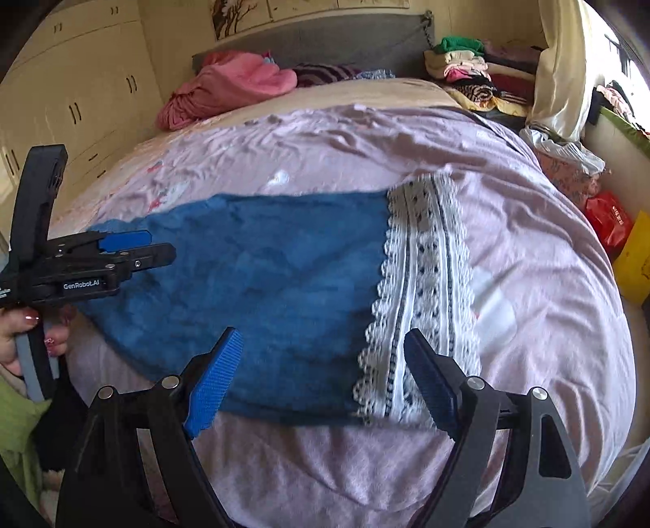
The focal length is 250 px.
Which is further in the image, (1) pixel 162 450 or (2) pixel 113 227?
(2) pixel 113 227

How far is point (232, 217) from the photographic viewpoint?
236mm

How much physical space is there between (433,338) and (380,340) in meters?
0.033

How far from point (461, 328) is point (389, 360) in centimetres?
5.2

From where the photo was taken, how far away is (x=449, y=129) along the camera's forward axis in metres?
0.395

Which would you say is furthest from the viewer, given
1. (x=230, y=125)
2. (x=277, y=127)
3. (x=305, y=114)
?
(x=230, y=125)

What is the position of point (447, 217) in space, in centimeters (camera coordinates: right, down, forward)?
(10.3, -4.0, 18.4)

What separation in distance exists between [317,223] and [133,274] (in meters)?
0.214

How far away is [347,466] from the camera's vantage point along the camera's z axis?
0.108m

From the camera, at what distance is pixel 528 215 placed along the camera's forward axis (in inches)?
8.16

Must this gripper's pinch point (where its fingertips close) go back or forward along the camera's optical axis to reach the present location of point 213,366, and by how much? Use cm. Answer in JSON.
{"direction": "back", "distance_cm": 4.6}

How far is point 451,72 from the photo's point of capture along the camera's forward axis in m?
0.995

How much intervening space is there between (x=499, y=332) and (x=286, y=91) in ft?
4.889

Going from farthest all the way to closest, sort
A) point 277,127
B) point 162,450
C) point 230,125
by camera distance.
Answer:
point 230,125 > point 277,127 > point 162,450

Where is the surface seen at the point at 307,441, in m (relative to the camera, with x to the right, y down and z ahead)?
(-0.009, 0.105, 0.123)

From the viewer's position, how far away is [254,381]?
0.142 meters

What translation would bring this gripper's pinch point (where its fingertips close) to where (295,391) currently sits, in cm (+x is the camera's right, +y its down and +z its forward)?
(-1.7, 3.8, 0.6)

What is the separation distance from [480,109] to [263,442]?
1.639m

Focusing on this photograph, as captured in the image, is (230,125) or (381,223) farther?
(230,125)

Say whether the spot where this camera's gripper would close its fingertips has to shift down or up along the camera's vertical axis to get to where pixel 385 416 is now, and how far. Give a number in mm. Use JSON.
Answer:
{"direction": "down", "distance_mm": 44}

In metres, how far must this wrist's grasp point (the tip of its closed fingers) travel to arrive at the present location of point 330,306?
0.041

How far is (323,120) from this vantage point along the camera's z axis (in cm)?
54.5

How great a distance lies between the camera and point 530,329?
0.133 metres

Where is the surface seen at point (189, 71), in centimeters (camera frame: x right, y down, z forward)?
(-135.9, -200.1, 168.5)

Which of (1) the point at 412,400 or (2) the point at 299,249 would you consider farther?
(2) the point at 299,249

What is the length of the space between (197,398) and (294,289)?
11.9 cm

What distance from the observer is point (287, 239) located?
21.1 cm
